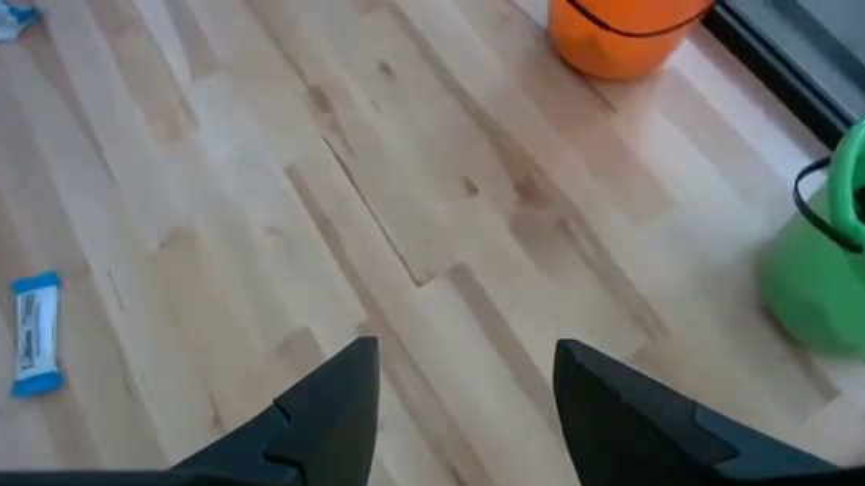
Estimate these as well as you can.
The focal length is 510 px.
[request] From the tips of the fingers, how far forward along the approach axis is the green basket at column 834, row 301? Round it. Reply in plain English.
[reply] The fingertips would draw level with the green basket at column 834, row 301 after a forward move of 19 centimetres.
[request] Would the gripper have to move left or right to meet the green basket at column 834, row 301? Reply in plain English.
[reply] Aligning the TCP with the green basket at column 834, row 301 requires a shift to the right.
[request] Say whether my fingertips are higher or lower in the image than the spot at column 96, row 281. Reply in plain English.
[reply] In the image, the fingertips appear lower than the spot at column 96, row 281.
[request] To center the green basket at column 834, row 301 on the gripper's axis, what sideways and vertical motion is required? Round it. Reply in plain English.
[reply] Aligning the claw with the green basket at column 834, row 301 in the end effector's frame takes 23 centimetres right and 6 centimetres down.
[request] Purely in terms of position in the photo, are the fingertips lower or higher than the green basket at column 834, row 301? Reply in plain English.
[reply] In the photo, the fingertips appear lower than the green basket at column 834, row 301.
